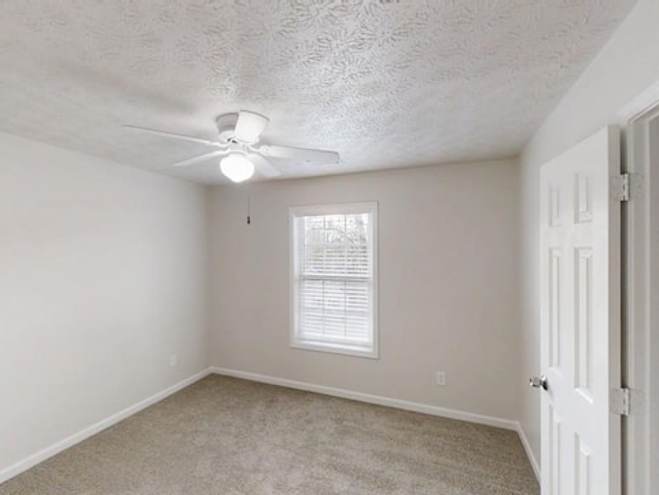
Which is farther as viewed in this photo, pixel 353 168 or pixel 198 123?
pixel 353 168

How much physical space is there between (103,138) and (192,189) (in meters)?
1.58

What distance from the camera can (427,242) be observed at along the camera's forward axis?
3.38 m

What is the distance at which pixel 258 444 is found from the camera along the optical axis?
2.75 m

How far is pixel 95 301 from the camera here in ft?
9.41

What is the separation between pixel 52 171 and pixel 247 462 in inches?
104

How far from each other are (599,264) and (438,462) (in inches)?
78.2

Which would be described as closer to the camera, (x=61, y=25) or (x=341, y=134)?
(x=61, y=25)

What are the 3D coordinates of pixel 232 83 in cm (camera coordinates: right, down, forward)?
(-46, -78, 161)

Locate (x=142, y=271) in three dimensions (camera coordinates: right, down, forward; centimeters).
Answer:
(-188, 24, 333)

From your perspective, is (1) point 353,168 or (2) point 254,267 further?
(2) point 254,267

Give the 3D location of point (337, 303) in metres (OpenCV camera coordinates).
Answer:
(0.06, 0.61, 3.85)

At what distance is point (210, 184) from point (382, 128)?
259 centimetres

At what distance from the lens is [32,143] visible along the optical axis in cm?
238

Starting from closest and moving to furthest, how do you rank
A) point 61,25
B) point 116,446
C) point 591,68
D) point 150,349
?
point 61,25, point 591,68, point 116,446, point 150,349

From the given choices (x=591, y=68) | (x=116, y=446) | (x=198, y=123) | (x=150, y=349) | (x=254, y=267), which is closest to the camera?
(x=591, y=68)

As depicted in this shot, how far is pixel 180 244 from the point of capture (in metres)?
3.81

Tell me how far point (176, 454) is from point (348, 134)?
2696mm

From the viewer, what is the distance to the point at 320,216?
3849 mm

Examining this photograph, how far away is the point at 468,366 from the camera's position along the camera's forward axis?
3.27 meters

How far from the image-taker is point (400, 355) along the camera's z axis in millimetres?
3482

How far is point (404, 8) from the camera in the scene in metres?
1.15

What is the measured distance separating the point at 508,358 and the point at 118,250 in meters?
3.63
